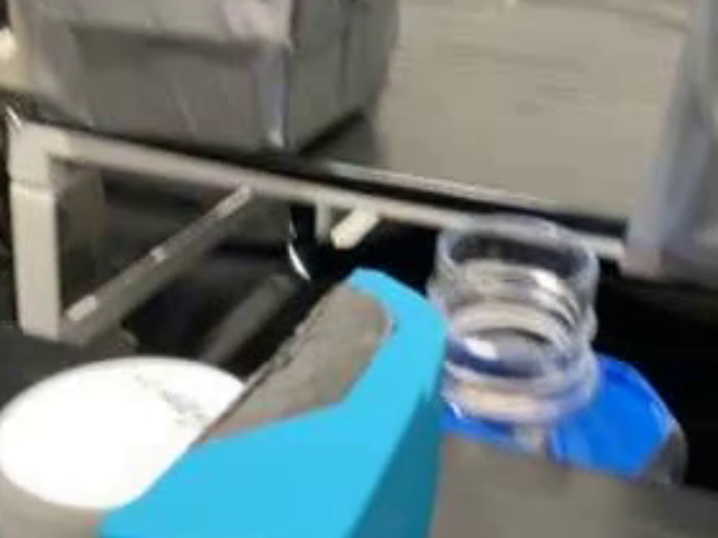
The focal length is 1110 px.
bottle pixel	(519, 326)
